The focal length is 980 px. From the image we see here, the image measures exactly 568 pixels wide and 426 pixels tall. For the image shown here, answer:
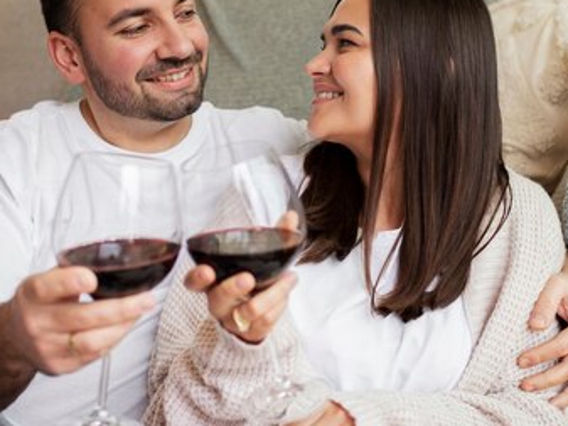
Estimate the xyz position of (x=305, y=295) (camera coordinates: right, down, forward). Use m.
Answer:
(0.03, 0.11, 1.26)

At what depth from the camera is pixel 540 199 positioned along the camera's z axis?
1.32 m

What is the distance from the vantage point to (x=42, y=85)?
8.70 feet

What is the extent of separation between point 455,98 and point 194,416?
1.72 ft

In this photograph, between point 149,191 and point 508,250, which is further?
point 508,250

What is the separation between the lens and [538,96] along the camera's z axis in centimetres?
171

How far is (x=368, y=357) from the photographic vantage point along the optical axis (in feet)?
3.99

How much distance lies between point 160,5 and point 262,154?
2.07 ft

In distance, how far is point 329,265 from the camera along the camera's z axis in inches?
50.7

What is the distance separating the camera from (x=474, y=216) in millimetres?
1264

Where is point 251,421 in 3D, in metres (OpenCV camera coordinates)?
(-0.04, 0.23, 1.09)

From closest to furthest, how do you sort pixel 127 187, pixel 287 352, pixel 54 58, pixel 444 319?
pixel 127 187 < pixel 287 352 < pixel 444 319 < pixel 54 58

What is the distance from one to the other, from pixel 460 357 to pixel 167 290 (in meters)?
0.38

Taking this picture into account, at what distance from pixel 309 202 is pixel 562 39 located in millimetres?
614

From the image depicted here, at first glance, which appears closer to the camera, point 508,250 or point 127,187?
point 127,187

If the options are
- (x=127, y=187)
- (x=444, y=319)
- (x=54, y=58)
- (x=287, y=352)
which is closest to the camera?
(x=127, y=187)

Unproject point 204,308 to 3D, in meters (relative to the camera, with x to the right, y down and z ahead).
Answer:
(-0.10, 0.12, 1.20)

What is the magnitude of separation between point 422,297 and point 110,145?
1.65 feet

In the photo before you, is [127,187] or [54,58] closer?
[127,187]

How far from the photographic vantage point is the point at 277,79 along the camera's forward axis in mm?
2165

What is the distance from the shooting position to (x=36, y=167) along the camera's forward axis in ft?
4.40

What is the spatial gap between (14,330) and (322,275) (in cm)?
51

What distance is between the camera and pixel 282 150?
153 cm
